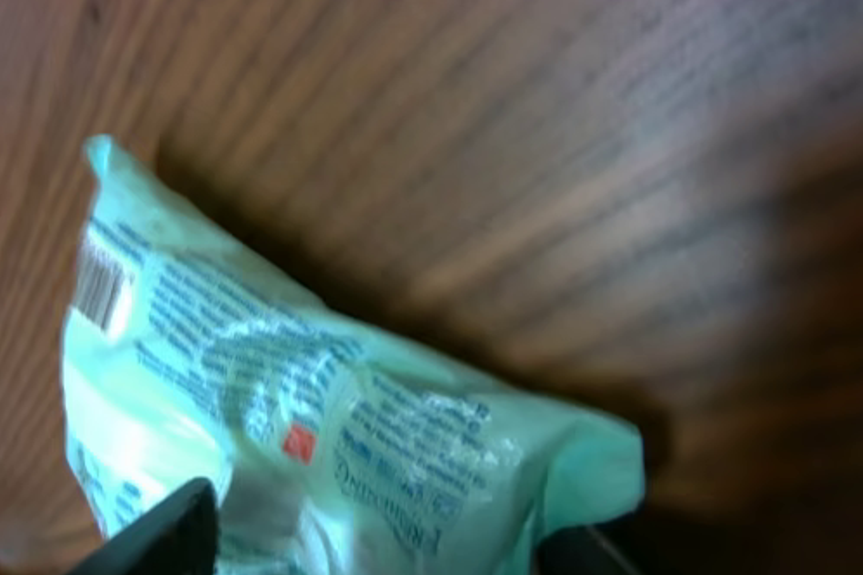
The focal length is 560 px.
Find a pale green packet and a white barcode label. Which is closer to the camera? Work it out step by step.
Pale green packet: at (399, 471), depth ≈ 8.5 cm
White barcode label: at (101, 295), depth ≈ 11.5 cm
Compare the depths: 8.5 < 11.5
Answer: pale green packet
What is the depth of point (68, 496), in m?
0.215
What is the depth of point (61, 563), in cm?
23.1
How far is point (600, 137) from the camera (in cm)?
8.4
